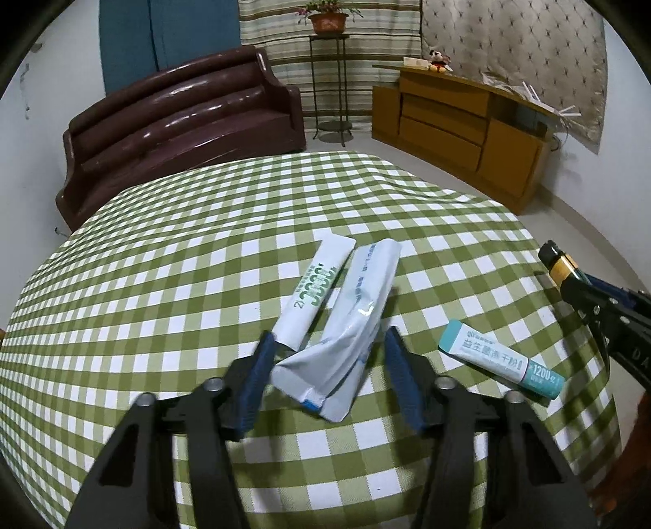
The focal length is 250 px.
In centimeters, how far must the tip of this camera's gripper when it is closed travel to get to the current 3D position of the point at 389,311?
4.5

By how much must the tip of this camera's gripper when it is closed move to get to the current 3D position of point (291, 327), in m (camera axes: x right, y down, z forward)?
(-0.020, -0.006, 0.004)

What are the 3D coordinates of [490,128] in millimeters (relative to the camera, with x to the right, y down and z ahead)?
(903, -811, 1001)

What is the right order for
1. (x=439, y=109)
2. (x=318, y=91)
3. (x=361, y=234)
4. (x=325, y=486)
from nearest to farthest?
(x=325, y=486), (x=361, y=234), (x=439, y=109), (x=318, y=91)

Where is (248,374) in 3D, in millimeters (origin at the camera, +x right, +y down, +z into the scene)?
(-30, 37, 85)

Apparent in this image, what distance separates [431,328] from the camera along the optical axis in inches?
5.54

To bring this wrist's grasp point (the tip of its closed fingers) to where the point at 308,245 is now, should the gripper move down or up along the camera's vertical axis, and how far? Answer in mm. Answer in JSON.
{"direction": "up", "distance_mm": 56}

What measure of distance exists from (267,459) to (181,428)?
0.057m

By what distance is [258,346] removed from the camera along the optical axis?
0.336 feet

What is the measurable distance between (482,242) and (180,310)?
0.244 metres

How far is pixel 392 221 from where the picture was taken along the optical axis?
0.202 meters

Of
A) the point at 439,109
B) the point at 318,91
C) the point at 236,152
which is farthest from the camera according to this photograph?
the point at 318,91

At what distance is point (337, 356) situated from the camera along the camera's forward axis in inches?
4.31

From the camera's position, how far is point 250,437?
105mm

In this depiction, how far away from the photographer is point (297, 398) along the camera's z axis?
0.350 feet

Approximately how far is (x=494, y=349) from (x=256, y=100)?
2200 mm

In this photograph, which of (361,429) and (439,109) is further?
(439,109)

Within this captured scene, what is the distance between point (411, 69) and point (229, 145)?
129.9 cm

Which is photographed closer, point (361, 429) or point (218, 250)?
point (361, 429)

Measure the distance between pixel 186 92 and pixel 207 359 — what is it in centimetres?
220.4

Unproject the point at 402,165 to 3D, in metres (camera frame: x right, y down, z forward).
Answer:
(0.499, -0.733, 1.524)

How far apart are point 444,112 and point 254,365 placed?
1692 millimetres

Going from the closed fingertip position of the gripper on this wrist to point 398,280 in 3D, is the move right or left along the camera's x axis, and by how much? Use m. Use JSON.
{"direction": "right", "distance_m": 0.047}

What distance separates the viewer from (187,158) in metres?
1.264

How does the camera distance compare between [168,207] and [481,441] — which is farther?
[168,207]

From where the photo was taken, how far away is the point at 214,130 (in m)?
1.404

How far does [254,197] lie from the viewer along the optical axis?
279mm
